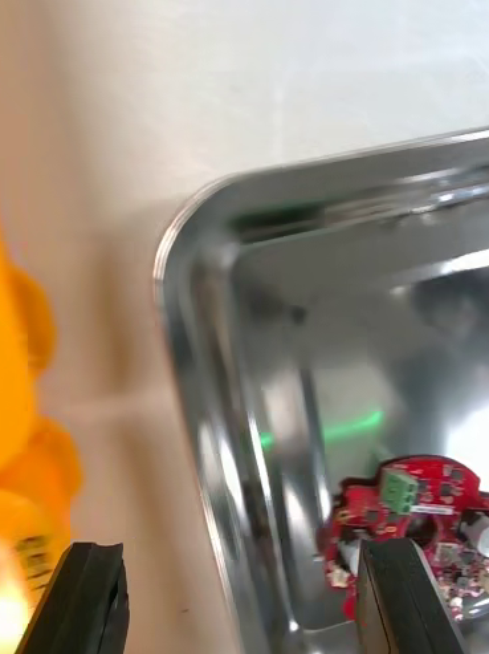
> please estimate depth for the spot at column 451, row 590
Approximately 26.2 centimetres
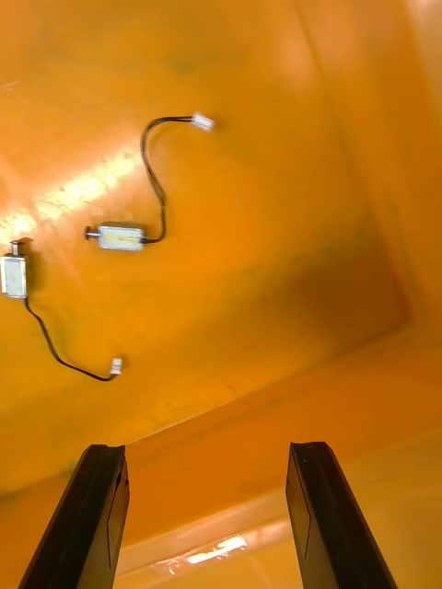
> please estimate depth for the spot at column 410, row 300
Approximately 19.2 centimetres
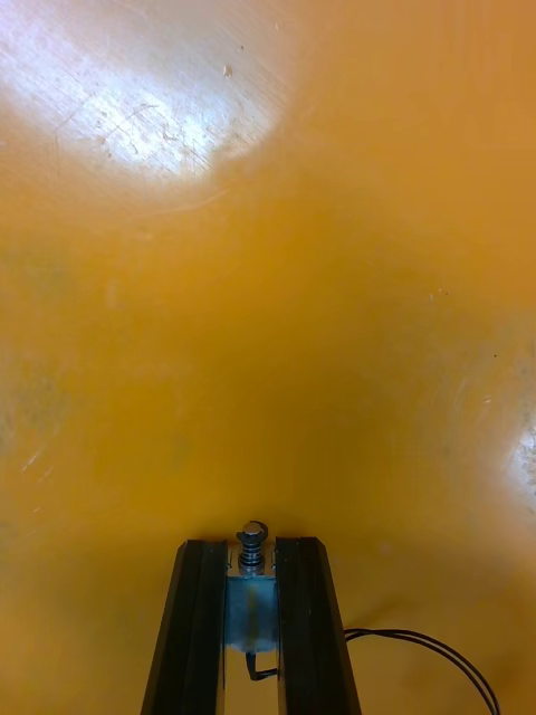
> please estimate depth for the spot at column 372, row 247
Approximately 8.1 centimetres
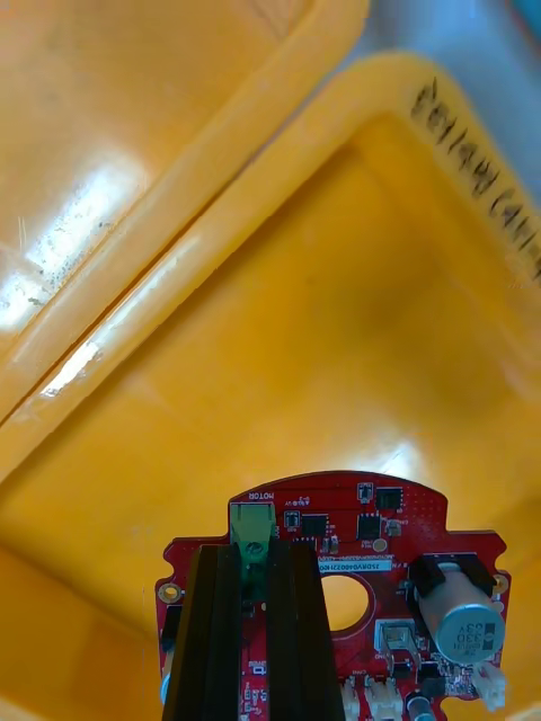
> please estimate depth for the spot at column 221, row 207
Approximately 13.8 centimetres
